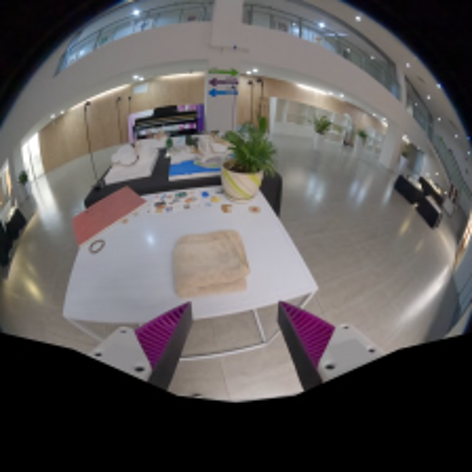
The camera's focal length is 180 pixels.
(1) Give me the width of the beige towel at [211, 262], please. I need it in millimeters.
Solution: 205 mm.
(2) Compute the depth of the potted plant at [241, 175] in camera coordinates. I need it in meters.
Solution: 0.666 m.
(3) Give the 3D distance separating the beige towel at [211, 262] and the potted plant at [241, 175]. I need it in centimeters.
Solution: 34.5 cm.
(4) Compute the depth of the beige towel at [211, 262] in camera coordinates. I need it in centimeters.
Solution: 51.8 cm.
